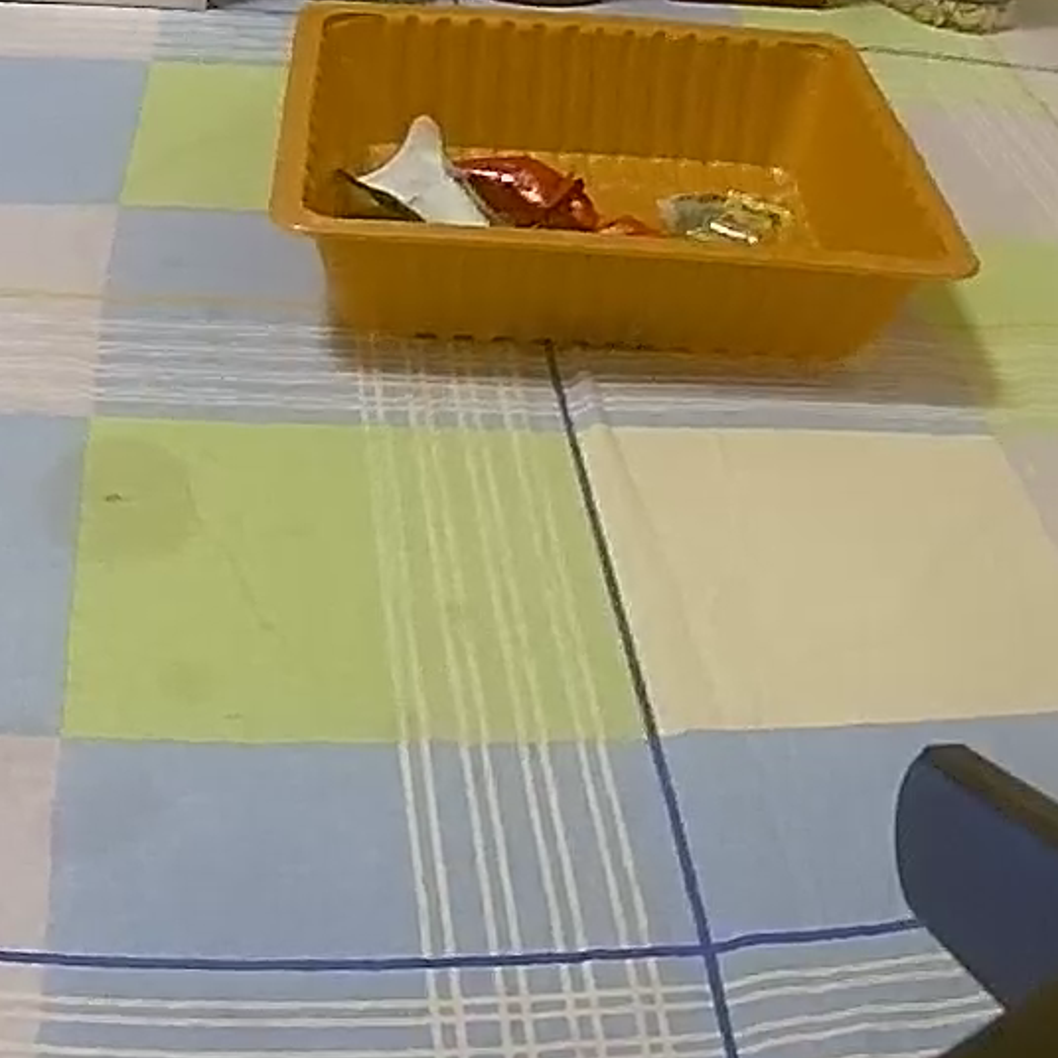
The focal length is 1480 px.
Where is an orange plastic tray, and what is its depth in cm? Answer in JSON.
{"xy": [638, 107], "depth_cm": 70.5}
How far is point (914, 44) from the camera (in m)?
0.870
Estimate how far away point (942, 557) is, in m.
0.510
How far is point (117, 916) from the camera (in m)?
0.369
